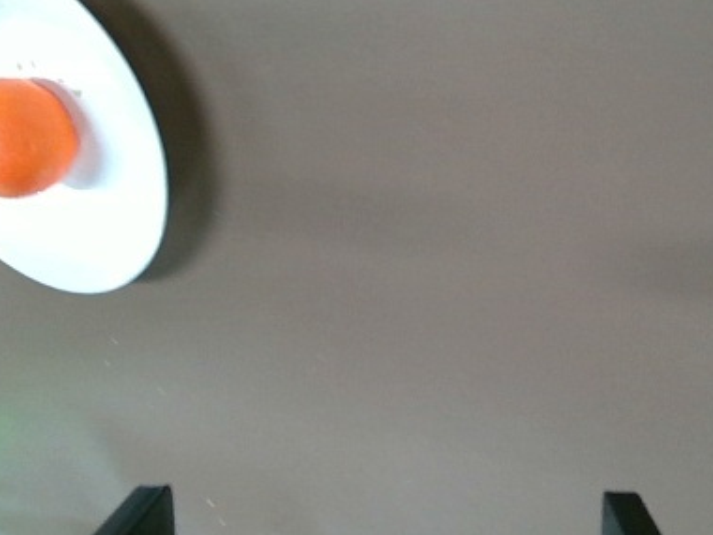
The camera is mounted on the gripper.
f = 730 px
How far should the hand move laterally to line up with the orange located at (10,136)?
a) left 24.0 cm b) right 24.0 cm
a
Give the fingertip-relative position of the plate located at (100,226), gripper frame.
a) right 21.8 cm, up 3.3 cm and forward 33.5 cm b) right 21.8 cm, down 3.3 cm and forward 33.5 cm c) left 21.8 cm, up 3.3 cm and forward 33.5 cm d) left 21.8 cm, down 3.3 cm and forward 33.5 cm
c
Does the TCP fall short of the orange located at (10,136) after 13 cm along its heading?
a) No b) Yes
b
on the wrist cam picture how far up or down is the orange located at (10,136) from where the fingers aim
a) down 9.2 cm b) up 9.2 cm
b
